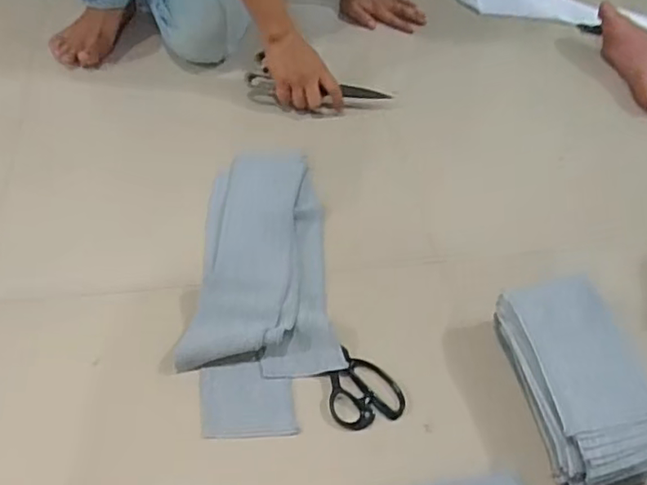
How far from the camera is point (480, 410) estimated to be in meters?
0.673

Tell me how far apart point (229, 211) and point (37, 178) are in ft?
1.076

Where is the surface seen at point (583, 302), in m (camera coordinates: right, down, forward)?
(0.301, 0.069, 0.690)

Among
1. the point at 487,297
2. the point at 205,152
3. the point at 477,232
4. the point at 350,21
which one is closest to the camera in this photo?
the point at 487,297

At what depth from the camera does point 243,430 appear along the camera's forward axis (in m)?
0.642

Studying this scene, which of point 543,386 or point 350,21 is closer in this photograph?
point 543,386

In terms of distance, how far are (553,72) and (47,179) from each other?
38.07 inches

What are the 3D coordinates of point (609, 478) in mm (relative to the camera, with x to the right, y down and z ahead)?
(283, 234, 591)

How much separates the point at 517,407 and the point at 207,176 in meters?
0.583

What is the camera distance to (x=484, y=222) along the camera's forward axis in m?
0.881

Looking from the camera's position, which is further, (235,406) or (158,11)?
(158,11)

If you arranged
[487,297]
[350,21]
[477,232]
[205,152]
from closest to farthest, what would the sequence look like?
1. [487,297]
2. [477,232]
3. [205,152]
4. [350,21]

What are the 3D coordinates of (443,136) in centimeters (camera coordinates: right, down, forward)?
(22.7, -20.1, 113.3)

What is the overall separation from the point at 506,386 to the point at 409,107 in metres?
0.651

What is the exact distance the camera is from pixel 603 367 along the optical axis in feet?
2.101

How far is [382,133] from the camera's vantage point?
1.063 metres

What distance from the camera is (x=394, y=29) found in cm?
125.9

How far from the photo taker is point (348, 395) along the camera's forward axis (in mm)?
676

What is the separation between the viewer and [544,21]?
4.359 feet

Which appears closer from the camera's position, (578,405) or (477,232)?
(578,405)

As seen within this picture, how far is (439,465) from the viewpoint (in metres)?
0.626

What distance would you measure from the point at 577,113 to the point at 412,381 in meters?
0.709

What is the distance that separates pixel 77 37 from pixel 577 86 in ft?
3.110
